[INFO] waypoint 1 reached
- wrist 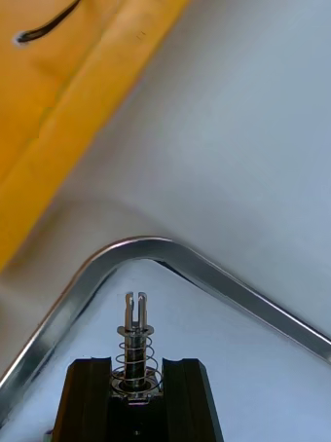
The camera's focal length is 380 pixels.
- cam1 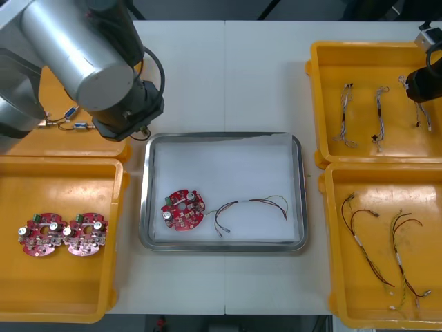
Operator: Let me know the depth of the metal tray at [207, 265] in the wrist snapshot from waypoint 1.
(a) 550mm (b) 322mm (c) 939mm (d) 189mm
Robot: d
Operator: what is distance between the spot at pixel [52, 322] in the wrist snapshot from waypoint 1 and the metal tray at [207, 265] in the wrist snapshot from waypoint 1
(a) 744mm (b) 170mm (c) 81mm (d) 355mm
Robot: c
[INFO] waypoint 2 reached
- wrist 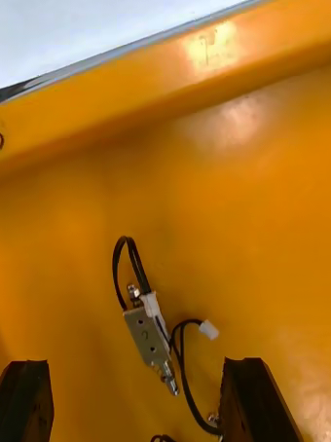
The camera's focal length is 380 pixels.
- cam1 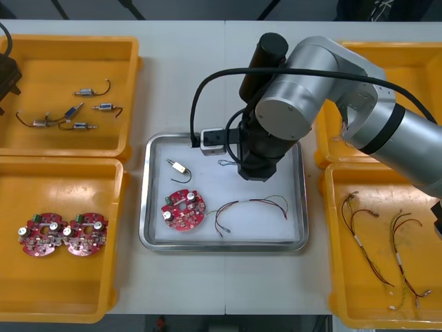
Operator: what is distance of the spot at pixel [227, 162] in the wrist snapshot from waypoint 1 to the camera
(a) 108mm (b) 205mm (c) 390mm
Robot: b
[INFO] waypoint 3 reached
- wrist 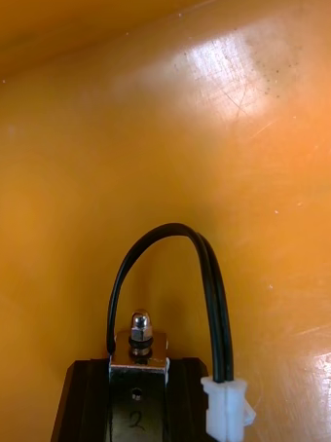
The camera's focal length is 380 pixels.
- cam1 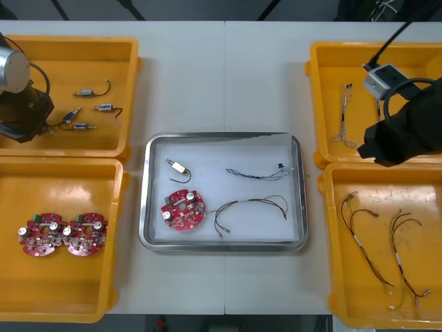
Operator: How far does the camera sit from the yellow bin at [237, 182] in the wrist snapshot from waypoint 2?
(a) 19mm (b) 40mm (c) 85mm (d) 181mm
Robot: d
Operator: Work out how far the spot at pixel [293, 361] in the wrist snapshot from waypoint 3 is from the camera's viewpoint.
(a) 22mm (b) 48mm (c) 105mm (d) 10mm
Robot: c
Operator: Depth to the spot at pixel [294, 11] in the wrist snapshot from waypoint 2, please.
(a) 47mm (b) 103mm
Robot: b
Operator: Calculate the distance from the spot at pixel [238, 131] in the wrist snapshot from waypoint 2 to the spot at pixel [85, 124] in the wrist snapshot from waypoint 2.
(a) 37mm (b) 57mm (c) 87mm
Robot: c
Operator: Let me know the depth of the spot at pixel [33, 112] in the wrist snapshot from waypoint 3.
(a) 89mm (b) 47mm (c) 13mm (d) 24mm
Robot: a
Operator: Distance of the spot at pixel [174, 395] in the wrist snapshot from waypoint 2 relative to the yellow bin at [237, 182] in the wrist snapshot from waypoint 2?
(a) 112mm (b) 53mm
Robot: a
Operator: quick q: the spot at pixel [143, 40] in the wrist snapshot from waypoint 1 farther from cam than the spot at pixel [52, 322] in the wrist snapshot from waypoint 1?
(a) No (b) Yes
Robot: a
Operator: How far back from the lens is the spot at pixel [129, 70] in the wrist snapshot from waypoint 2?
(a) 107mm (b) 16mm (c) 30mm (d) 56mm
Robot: a
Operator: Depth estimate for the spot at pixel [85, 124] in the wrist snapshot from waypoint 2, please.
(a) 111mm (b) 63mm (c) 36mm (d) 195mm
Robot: a
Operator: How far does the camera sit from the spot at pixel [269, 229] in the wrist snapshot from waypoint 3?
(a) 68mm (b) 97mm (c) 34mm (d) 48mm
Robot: b
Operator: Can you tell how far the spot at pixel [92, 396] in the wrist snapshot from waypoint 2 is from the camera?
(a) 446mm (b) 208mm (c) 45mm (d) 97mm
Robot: b
